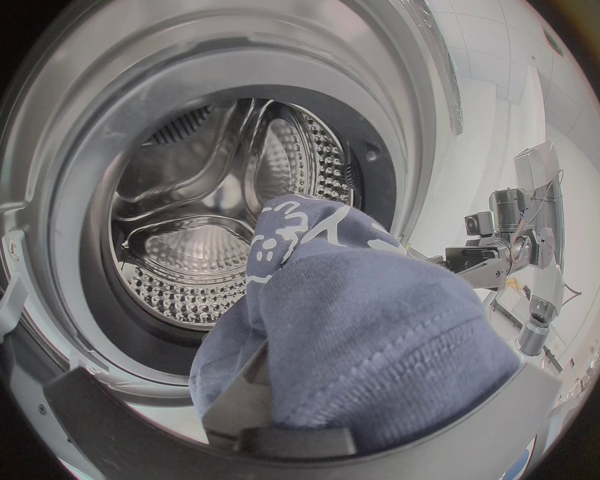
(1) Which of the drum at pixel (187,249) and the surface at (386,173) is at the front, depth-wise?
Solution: the surface at (386,173)
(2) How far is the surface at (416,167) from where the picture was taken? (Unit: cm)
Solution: 15.6 centimeters
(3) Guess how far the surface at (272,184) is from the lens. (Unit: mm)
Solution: 378 millimeters
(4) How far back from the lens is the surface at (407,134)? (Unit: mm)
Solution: 119 millimeters
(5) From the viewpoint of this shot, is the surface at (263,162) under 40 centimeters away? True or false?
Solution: true
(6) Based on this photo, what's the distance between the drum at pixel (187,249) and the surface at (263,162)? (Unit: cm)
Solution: 26.9 centimeters
